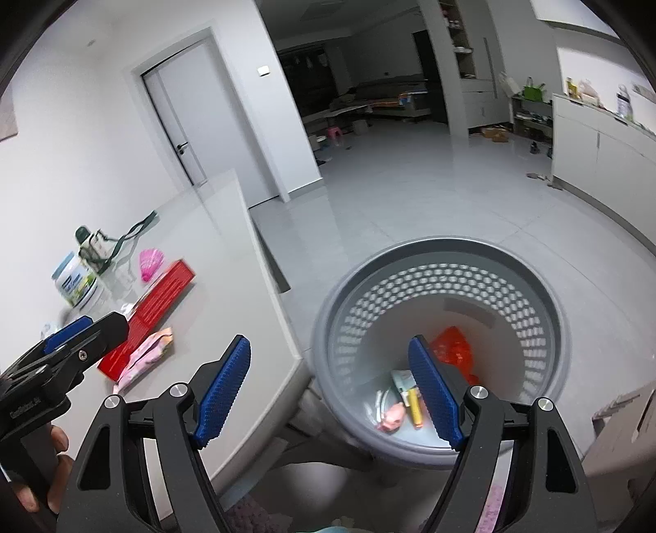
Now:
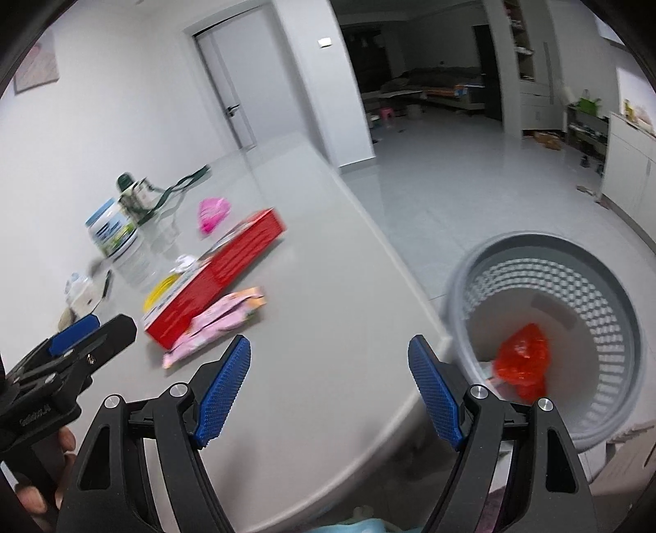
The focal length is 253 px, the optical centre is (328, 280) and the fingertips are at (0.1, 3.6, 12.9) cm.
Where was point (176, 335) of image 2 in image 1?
[120, 369]
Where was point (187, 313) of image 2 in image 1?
[126, 351]
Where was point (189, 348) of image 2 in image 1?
[128, 378]
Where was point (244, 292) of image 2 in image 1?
[161, 332]
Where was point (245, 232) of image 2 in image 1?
[162, 282]
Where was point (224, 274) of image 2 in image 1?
[149, 319]
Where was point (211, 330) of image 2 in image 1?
[141, 363]
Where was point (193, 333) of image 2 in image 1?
[130, 367]
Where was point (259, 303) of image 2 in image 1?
[170, 340]
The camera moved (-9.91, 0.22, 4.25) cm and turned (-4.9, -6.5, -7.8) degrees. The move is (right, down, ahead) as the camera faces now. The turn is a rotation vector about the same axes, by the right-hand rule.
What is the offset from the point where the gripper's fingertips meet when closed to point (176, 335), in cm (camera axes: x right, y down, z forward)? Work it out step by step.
In image 1: (120, 369)
Lens distortion: too large to triangulate
Estimated depth ≈ 23.2 cm
Right of the camera ≈ -16.4 cm
Down from the camera ≈ 6.0 cm
From the fingertips = (right, down, depth) − fingertips = (-16.4, 6.0, 23.2) − (0.1, 3.6, 12.9) = (-16.5, 2.4, 10.3) cm
Between the fingers? no
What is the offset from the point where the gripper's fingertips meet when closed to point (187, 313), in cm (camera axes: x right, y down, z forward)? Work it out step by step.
In image 1: (126, 351)
Lens distortion: too large to triangulate
Estimated depth ≈ 24.0 cm
Right of the camera ≈ -15.2 cm
Down from the camera ≈ 3.6 cm
From the fingertips = (right, down, depth) − fingertips = (-15.2, 3.6, 24.0) − (0.1, 3.6, 12.9) = (-15.3, 0.0, 11.1) cm
Between the fingers? no
